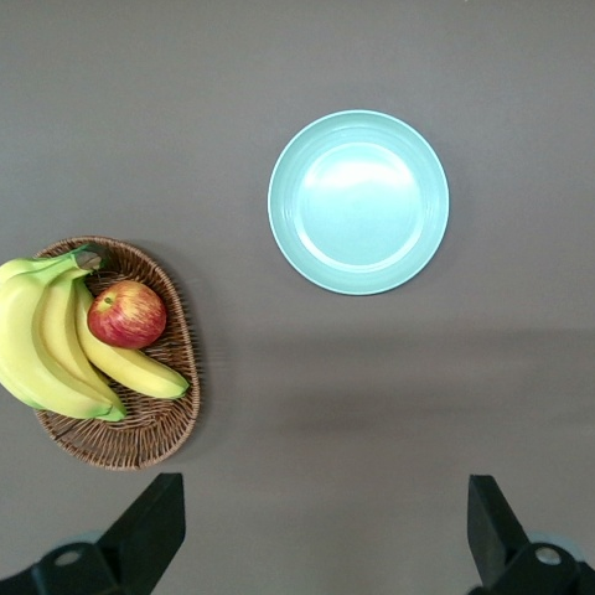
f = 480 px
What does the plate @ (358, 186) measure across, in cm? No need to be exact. 20 centimeters
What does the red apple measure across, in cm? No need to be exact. 7 centimeters
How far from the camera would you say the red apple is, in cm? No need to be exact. 50 centimeters
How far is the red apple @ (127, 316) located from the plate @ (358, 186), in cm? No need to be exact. 28 centimeters
